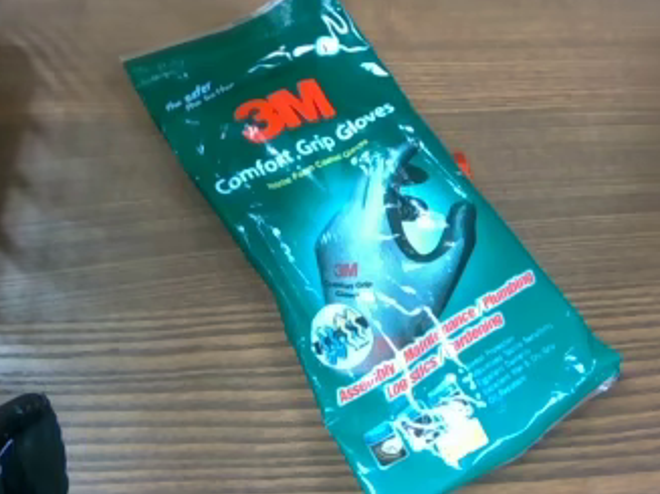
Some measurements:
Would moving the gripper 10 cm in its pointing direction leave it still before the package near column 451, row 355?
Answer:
Yes
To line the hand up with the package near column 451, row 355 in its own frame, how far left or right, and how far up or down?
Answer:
You'd move 35 mm right and 134 mm down.
